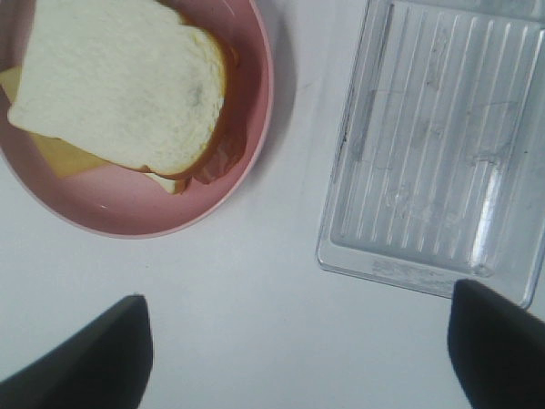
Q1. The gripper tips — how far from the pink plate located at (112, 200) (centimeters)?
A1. 25.8 centimeters

